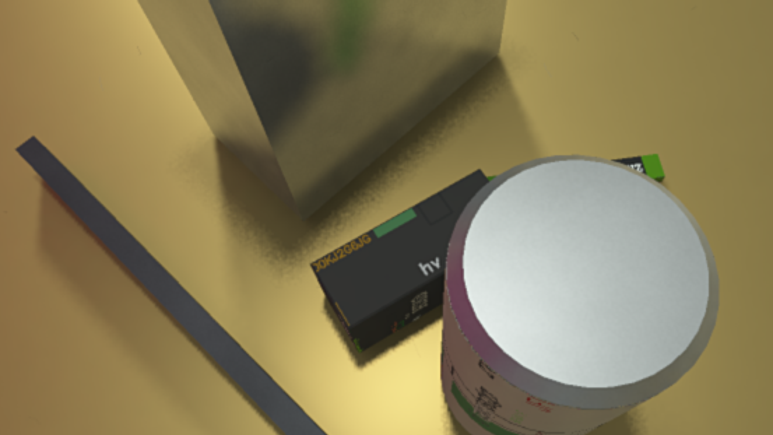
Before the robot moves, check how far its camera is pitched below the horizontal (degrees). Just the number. 64
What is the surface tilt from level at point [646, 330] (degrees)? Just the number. 0
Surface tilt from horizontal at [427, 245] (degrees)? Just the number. 0
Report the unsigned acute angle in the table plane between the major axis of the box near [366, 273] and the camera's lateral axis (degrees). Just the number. 31
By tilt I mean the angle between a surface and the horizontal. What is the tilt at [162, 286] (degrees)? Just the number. 0
